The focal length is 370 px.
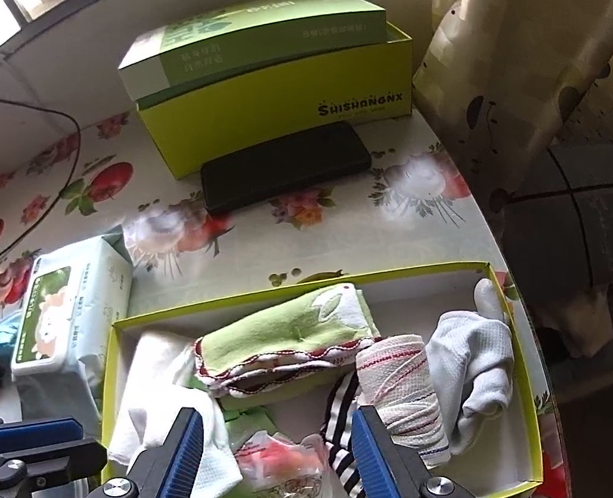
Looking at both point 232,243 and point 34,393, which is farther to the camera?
point 232,243

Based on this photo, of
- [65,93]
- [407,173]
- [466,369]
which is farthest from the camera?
[65,93]

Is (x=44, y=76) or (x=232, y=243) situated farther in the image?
(x=44, y=76)

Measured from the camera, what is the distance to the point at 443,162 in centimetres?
33.7

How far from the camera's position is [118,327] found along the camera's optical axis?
9.80 inches

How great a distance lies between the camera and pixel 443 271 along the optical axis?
239 millimetres

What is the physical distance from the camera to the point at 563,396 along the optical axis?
0.489 metres

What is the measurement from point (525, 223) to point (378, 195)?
0.297m

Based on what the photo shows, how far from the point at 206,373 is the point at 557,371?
582mm

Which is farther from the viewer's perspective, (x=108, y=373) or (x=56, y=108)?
(x=56, y=108)

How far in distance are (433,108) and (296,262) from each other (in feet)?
0.820

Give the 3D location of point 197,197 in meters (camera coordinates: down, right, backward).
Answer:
(-0.054, -0.108, -0.358)

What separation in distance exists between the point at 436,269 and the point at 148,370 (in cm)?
21.2

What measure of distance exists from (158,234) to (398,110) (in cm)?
28.6

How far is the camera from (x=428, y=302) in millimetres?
253

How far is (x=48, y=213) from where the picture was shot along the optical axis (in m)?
0.402

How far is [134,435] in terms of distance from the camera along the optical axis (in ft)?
0.640

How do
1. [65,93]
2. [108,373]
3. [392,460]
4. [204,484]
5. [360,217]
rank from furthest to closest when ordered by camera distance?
1. [65,93]
2. [360,217]
3. [108,373]
4. [204,484]
5. [392,460]

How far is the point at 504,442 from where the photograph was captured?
0.191m

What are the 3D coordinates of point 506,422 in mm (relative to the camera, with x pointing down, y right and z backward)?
(107, 136, -197)

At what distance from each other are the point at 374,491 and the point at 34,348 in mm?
253

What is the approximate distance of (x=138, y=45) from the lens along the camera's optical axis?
31.0 cm

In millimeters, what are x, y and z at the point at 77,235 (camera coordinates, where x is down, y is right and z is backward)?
(-26, -259, -362)
